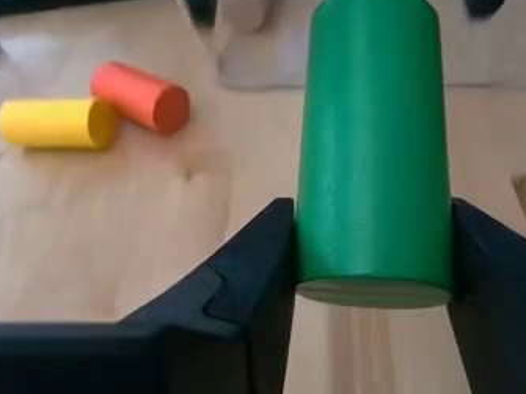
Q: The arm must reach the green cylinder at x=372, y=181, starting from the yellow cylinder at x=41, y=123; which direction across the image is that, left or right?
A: right
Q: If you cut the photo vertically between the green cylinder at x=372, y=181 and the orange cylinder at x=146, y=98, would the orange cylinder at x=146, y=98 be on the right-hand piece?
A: no
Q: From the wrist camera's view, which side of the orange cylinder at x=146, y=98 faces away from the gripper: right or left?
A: left
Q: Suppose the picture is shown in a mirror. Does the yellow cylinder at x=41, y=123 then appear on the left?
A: no
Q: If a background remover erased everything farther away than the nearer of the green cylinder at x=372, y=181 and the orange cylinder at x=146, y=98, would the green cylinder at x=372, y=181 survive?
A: yes
